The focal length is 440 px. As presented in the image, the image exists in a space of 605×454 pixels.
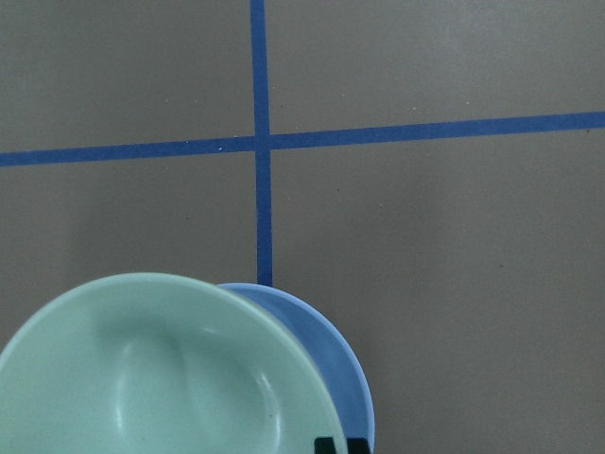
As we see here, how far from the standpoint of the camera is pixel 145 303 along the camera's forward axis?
184 millimetres

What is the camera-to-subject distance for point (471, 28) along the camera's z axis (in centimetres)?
27.5

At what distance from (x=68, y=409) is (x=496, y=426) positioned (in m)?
0.227

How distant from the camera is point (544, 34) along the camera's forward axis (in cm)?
26.8

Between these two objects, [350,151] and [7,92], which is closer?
[350,151]

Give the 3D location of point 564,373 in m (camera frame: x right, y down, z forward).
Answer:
(0.152, 0.085, 0.251)

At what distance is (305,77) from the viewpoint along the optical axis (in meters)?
0.286

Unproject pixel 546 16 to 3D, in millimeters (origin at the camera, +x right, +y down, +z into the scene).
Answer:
(151, -130, 269)

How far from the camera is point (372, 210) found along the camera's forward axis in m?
0.273

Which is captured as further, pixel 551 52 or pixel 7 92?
pixel 7 92

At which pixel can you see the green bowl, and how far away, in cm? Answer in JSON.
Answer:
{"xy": [160, 369], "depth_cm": 19.8}

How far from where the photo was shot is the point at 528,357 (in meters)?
0.254

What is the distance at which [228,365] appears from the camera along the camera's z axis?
0.199 m

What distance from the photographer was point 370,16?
0.931ft

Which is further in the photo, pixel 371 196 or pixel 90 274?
pixel 90 274

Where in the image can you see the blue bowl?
[339,365]

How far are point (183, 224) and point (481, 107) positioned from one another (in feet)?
0.668

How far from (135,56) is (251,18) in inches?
3.36

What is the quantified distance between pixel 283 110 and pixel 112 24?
0.140 meters
